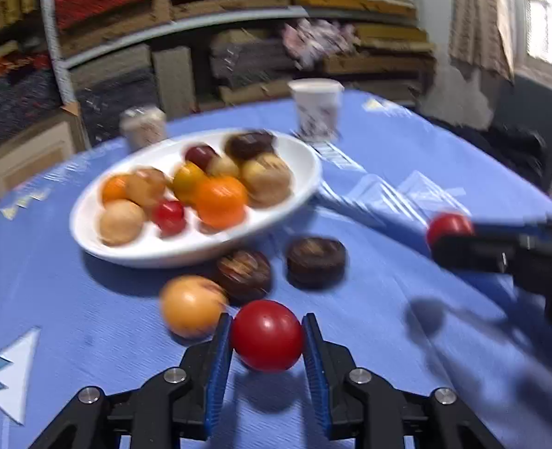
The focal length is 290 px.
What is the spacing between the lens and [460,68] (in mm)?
1164

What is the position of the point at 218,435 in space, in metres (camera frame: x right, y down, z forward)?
(-0.029, 0.106, 0.114)

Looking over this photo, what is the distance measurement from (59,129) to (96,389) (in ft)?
4.51

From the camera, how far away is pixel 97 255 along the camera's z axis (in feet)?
0.60

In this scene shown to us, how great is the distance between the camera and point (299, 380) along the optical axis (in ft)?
0.46

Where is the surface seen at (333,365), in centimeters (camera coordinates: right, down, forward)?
(1.9, 4.5, 8.4)

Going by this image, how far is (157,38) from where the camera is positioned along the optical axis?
104.8cm

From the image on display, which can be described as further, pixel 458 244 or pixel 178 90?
pixel 178 90

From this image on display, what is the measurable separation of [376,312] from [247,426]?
0.345ft

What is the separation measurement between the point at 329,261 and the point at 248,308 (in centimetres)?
8.4

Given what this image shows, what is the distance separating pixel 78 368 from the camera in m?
0.14

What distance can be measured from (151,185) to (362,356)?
224 mm

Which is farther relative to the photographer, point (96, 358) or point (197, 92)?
point (197, 92)

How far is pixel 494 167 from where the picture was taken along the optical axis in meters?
0.33

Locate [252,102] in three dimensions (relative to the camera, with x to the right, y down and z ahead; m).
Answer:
(-0.110, -0.589, 1.285)

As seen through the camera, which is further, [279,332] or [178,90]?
[178,90]

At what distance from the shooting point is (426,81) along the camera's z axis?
4.770 feet

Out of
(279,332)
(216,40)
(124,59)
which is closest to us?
(279,332)

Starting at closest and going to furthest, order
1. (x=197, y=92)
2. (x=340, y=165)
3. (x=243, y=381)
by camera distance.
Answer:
1. (x=243, y=381)
2. (x=340, y=165)
3. (x=197, y=92)

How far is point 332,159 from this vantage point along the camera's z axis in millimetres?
350

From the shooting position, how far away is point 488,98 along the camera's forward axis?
3.536 feet

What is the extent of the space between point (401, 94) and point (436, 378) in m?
1.60

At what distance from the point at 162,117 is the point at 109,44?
1021mm
